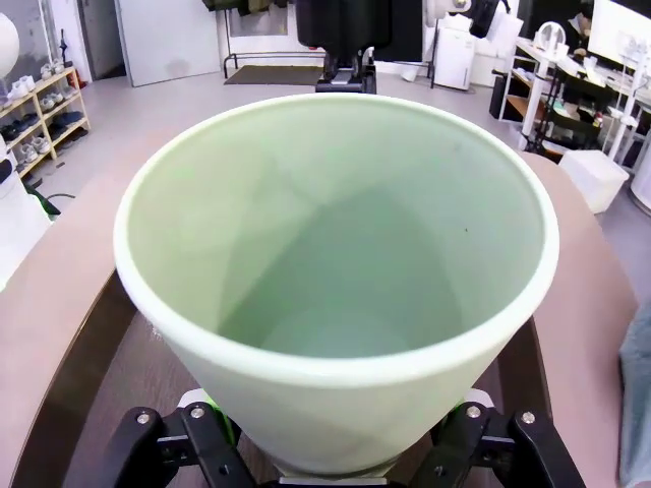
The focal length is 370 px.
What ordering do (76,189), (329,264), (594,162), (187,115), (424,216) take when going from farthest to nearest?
(187,115) > (76,189) > (594,162) > (329,264) > (424,216)

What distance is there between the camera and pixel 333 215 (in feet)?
0.426

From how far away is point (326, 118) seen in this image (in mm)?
113

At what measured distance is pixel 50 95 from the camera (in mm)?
2094

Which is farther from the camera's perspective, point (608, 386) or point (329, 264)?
point (608, 386)

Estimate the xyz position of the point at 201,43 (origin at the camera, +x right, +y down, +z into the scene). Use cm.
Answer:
(-129.8, -212.7, 317.0)

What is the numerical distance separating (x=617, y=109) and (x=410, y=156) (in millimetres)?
2769

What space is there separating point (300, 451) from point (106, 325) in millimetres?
200

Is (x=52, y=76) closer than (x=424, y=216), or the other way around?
(x=424, y=216)

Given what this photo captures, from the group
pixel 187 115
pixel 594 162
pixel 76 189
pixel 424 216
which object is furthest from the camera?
pixel 187 115

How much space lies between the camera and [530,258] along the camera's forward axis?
69 mm

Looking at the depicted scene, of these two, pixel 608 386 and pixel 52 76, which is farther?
pixel 52 76

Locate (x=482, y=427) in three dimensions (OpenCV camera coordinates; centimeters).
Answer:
(4.1, 4.7, 8.6)

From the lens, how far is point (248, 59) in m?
3.424

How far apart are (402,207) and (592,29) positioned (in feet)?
8.669

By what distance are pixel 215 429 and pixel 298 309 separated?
68 mm

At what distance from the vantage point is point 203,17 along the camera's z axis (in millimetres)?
2968

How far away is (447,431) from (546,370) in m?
0.165

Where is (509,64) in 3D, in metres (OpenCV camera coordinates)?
(1.449, -1.524, 2.471)

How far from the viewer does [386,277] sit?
13.6 centimetres

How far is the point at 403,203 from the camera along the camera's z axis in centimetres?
12.0

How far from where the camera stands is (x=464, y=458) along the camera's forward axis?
76 millimetres

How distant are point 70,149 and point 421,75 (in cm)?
326.5
